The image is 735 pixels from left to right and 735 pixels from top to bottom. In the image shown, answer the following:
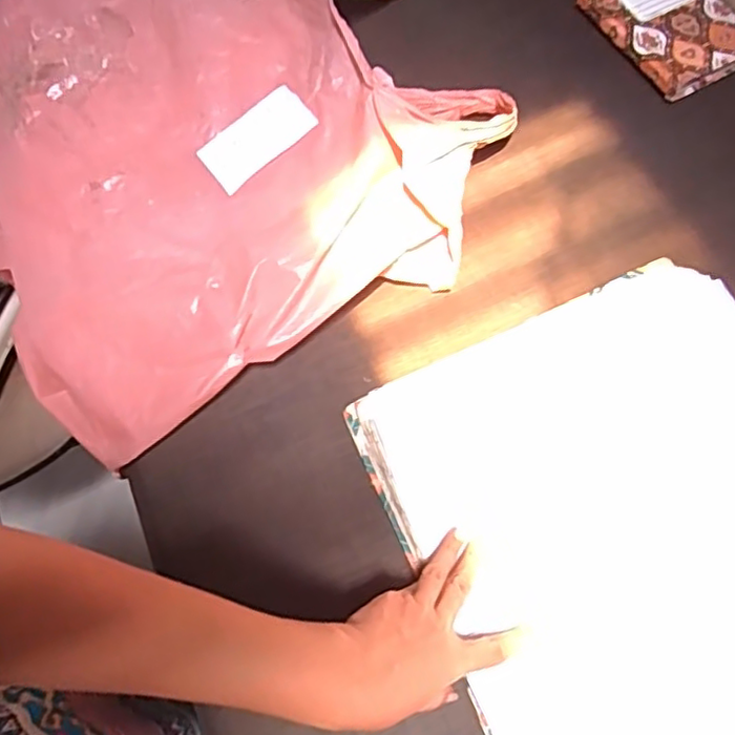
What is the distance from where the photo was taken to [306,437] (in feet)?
1.74

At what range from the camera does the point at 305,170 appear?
56.6 cm

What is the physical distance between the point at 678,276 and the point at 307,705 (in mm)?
432

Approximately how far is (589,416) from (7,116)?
1.995ft

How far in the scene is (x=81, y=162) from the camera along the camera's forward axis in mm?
591

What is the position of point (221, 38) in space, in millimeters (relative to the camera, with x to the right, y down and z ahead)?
(-142, -320, 611)

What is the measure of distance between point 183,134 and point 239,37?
115mm

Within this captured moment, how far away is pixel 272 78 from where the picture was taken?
23.64 inches

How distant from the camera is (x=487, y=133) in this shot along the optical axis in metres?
0.56

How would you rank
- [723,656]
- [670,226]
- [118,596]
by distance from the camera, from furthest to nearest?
1. [670,226]
2. [723,656]
3. [118,596]

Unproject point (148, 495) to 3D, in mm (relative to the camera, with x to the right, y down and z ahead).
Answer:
(-177, 103, 527)

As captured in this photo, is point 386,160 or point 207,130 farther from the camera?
point 207,130

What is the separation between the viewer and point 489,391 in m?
0.53

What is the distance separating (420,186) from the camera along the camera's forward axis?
1.738 ft

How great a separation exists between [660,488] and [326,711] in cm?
30.1

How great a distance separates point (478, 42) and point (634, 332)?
1.168 feet

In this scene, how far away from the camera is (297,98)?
586mm

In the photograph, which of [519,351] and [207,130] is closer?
[519,351]

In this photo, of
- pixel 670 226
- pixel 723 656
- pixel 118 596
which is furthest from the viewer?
pixel 670 226

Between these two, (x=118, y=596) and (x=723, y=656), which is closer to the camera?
(x=118, y=596)

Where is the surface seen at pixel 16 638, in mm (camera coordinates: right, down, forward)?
(-158, 121, 295)

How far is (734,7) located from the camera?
2.061 feet

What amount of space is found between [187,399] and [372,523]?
176 mm
